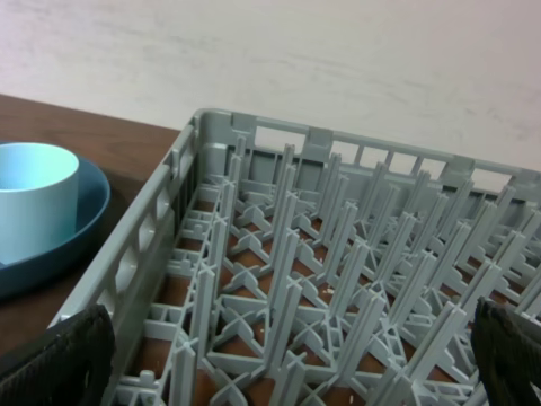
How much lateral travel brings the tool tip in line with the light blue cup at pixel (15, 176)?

0.218 m left

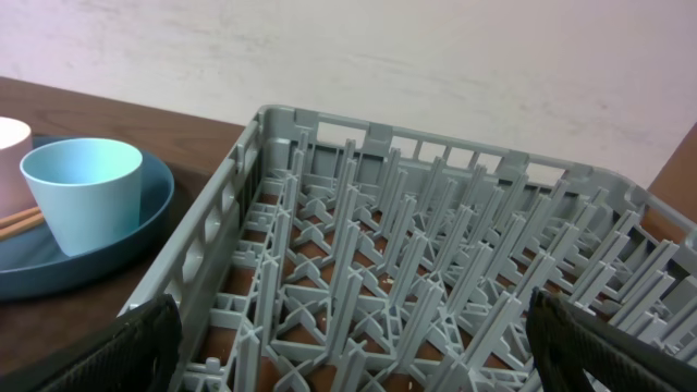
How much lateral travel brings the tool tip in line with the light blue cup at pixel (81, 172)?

0.220 m left

